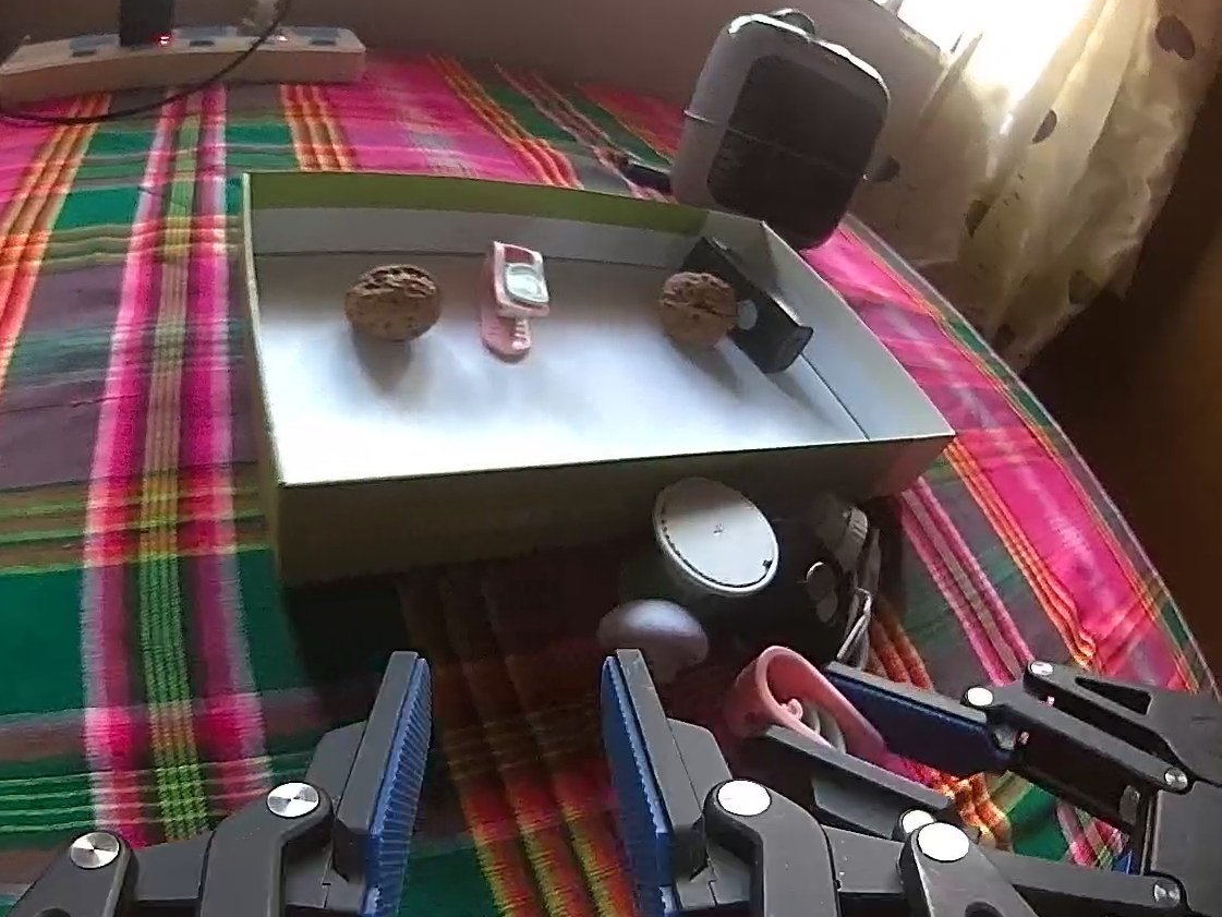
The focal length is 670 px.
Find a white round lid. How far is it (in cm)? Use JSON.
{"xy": [711, 532], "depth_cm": 15.6}
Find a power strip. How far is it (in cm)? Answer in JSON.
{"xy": [299, 56], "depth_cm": 35.6}
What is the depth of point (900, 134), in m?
0.689
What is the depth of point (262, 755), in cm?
12.4
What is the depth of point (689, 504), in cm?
15.9
